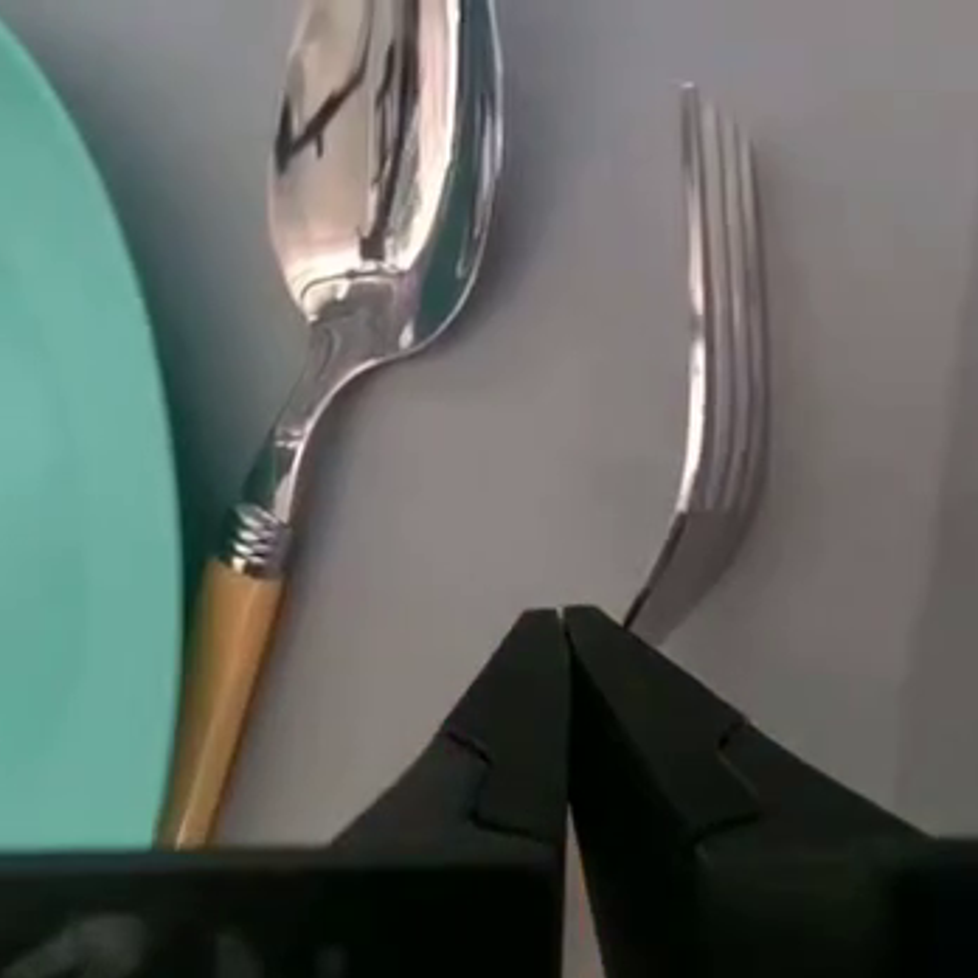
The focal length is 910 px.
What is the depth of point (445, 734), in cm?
7.3
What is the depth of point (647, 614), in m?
0.121
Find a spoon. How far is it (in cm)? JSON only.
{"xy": [349, 254], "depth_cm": 13.3}
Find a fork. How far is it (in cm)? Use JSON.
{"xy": [709, 394], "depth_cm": 11.2}
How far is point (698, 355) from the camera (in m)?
0.112
